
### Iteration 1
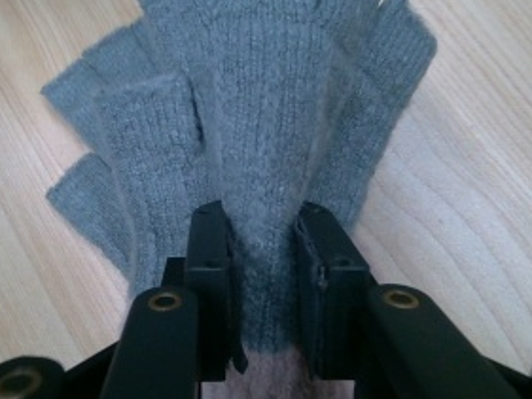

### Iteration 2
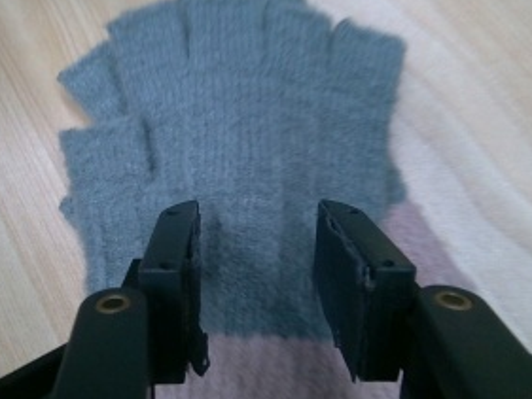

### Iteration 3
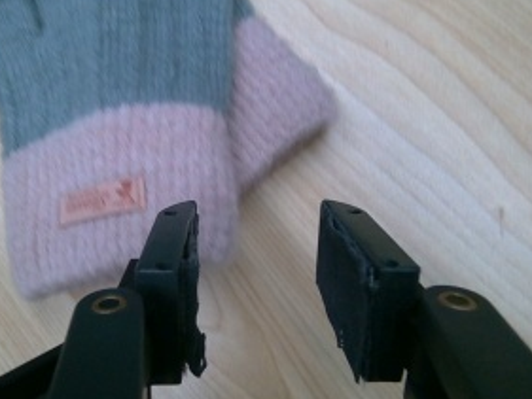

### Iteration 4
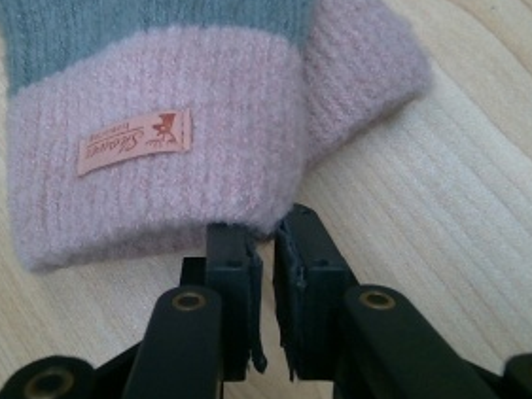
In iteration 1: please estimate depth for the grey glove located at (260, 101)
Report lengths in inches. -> 3.4
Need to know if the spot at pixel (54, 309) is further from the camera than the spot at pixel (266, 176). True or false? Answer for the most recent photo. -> true
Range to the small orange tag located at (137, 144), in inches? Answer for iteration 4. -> 4.0
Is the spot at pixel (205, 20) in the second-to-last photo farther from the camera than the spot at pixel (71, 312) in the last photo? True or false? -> true
